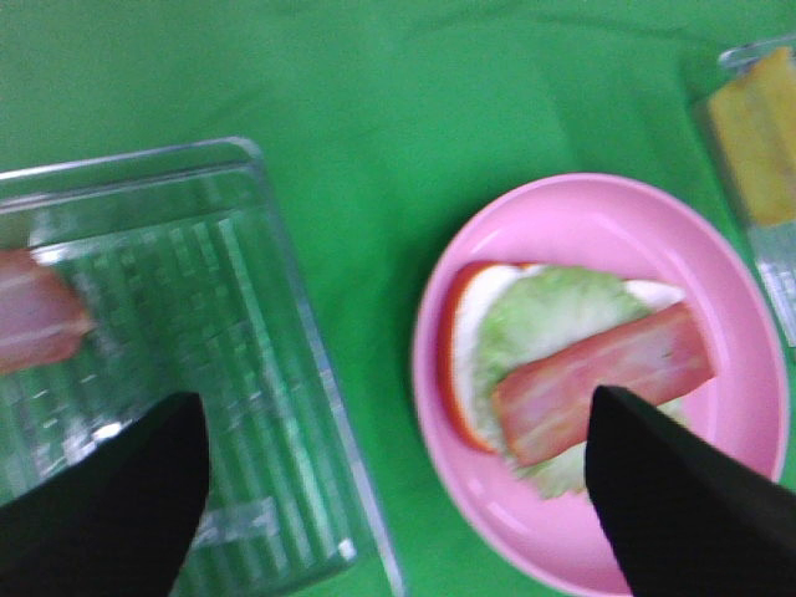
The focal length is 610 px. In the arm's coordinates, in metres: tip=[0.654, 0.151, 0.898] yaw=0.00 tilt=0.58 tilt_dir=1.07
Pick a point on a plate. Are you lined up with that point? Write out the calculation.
Plate: at (606, 223)
Going straight down, the gripper lands at: (277, 388)
Gap right in the picture ≈ 0.174 m
Gap up in the picture ≈ 0.088 m
Picture right, in the arm's axes = (cos(yaw), sin(yaw)) = (cos(0.00), sin(0.00)) = (1.000, 0.000)
Picture up, in the arm's axes = (-sin(yaw), cos(yaw)) = (0.000, 1.000)
Move = gap right × picture right + gap up × picture up = 0.174 × (1.000, 0.000) + 0.088 × (0.000, 1.000) = (0.174, 0.088) m
Goal = tip + move = (0.654, 0.151) + (0.174, 0.088) = (0.828, 0.239) m
Length of the move = √(0.174² + 0.088²) = 0.195 m
Lined up (within 0.02 m)? 0.195 ≥ 0.02, so no
